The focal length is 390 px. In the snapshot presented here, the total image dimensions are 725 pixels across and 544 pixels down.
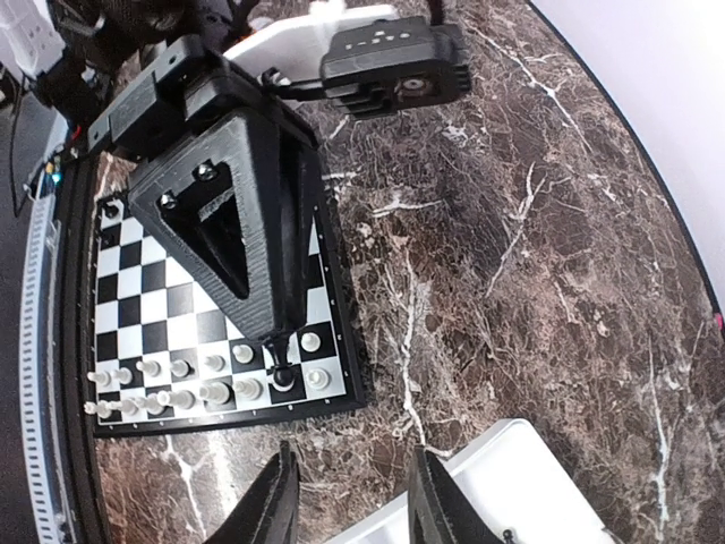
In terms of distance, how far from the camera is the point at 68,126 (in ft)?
1.545

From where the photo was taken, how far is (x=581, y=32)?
0.441 m

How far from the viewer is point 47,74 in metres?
0.351

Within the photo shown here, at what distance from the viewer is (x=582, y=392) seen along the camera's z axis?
30.5 cm

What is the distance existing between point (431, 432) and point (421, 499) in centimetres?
24.7

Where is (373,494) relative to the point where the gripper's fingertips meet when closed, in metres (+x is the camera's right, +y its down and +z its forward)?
(0.018, 0.137, 0.200)

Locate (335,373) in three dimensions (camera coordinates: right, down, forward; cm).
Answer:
(-1.4, 8.4, 31.7)

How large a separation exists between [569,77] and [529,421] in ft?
1.465

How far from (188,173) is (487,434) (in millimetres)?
283

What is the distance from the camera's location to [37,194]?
1.461 feet

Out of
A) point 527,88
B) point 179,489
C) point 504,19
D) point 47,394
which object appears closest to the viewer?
point 179,489

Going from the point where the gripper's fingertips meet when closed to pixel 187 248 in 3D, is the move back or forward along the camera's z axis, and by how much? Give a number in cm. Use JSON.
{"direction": "forward", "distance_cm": 4.4}

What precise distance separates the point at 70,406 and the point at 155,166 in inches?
14.34

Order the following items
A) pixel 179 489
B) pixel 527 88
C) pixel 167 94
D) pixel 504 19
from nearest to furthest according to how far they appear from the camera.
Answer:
1. pixel 167 94
2. pixel 179 489
3. pixel 527 88
4. pixel 504 19

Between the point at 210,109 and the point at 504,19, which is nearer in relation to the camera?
the point at 210,109

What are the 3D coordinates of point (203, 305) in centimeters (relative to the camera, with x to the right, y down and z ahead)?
(-14.0, 3.1, 34.7)

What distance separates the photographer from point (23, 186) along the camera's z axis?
0.456 metres

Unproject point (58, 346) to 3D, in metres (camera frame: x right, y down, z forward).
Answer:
(-0.345, 0.086, 0.360)

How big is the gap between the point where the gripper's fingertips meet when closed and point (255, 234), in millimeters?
81

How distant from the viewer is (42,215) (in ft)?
1.402

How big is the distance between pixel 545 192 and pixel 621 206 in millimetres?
99

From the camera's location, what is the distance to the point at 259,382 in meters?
0.318

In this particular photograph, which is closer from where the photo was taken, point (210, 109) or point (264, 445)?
point (210, 109)

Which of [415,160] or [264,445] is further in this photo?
[415,160]

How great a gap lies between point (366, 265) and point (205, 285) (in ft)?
0.778

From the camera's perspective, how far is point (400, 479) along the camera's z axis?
297mm

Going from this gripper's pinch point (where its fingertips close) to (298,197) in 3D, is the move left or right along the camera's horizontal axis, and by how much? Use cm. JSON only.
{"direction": "left", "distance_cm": 2.2}
